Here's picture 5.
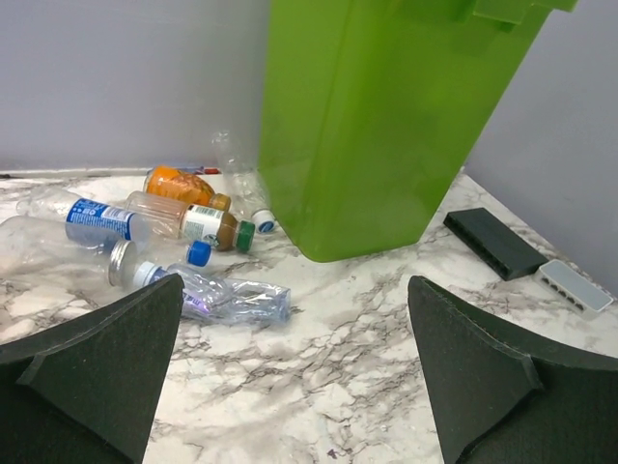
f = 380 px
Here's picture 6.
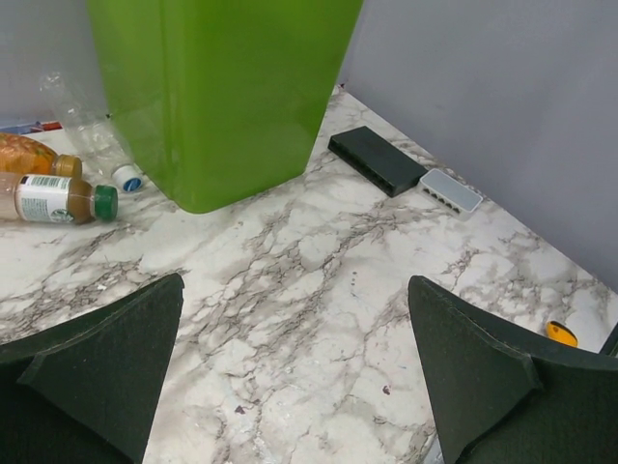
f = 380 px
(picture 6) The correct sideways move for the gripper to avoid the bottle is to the right.
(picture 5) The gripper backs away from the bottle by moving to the right.
